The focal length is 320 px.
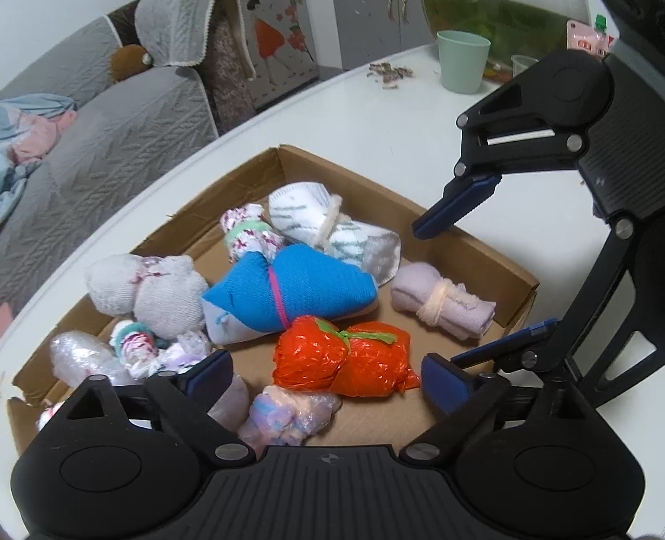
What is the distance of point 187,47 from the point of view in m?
0.739

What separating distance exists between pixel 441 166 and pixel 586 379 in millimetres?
253

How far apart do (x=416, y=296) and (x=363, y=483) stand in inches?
5.52

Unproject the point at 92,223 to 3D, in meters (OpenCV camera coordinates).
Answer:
(-0.753, -0.157, 0.805)

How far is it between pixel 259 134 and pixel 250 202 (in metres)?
0.149

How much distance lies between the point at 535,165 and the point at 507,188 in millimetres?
180

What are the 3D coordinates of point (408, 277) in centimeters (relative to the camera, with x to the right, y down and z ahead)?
(4.4, 0.4, 18.4)

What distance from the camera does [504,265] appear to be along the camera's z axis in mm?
161

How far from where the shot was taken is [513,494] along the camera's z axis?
3.9 cm

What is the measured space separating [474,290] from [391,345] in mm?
76

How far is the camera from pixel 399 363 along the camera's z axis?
15.0cm

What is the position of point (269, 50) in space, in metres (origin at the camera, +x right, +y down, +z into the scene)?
(-0.279, -0.989, 1.188)

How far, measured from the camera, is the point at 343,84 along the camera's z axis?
0.423 meters

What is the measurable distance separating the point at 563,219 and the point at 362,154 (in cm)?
20.8

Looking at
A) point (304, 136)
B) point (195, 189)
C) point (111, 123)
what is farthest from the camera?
point (111, 123)

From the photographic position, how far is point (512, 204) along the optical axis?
25.6cm

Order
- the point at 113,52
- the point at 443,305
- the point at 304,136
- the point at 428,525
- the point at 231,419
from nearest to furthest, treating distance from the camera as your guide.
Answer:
the point at 428,525
the point at 231,419
the point at 443,305
the point at 304,136
the point at 113,52

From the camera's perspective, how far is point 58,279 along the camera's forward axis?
10.71 inches

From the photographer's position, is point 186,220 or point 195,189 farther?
point 195,189

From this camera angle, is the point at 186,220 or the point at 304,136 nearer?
the point at 186,220

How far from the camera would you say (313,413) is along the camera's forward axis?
0.500 feet

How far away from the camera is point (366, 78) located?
1.414 feet

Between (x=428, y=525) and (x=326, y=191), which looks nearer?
(x=428, y=525)
